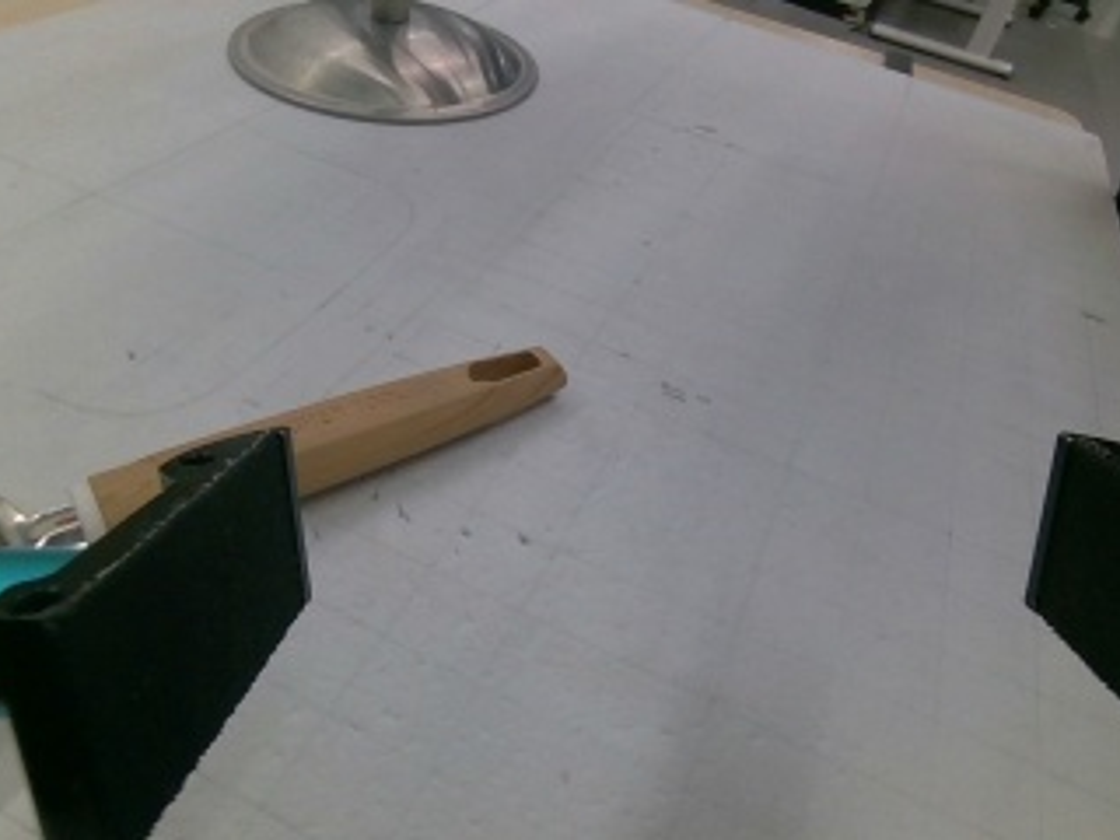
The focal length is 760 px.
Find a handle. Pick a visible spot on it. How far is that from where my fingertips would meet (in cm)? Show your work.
Where the fingertips would meet: at (656, 470), depth ≈ 11.4 cm
Handle: at (372, 421), depth ≈ 18.7 cm
Forward = object depth - fingertip depth = 18.7 - 11.4 = 7.3 cm
Right of the fingertips ≈ -6.4 cm
Down from the fingertips ≈ -0.7 cm
Total distance = √(forward² + right² + down²) = √(7.3² + (-6.4)² + (-0.7)²) = 9.7 cm
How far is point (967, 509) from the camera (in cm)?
22.4
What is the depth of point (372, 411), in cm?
18.9
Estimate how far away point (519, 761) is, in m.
0.152
